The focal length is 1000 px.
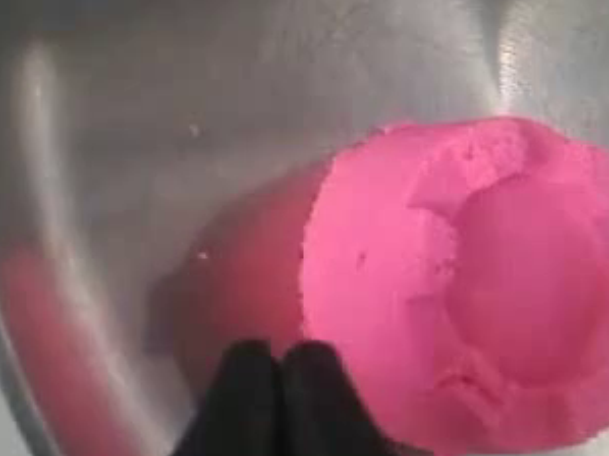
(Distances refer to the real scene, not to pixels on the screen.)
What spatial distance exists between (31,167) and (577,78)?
0.134m

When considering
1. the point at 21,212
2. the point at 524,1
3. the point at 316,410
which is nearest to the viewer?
the point at 316,410

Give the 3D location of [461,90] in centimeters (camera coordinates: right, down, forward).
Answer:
(3.4, -3.0, 22.0)

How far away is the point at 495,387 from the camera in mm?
175

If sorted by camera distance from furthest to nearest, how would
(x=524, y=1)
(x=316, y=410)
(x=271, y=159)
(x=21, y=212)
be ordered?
1. (x=524, y=1)
2. (x=271, y=159)
3. (x=21, y=212)
4. (x=316, y=410)

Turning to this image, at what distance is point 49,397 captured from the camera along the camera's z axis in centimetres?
16.2

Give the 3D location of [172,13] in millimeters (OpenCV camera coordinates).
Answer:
(-25, -41, 189)

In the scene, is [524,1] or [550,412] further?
[524,1]

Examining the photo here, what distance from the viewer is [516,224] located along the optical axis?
0.599ft

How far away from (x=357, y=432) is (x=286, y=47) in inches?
4.72

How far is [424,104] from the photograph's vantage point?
8.41 inches

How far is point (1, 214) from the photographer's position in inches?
6.50

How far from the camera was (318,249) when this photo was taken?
0.188 m

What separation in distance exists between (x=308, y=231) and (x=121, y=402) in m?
0.048

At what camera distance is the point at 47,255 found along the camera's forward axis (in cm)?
16.8

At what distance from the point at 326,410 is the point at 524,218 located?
0.095 metres

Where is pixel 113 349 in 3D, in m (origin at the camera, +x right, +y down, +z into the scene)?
(-0.032, 0.020, 0.170)

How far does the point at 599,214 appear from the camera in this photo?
0.193 metres

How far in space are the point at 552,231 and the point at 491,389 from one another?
32 millimetres

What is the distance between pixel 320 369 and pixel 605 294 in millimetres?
99

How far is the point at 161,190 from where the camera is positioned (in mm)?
182

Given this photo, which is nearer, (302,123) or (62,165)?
(62,165)

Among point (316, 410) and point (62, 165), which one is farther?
point (62, 165)
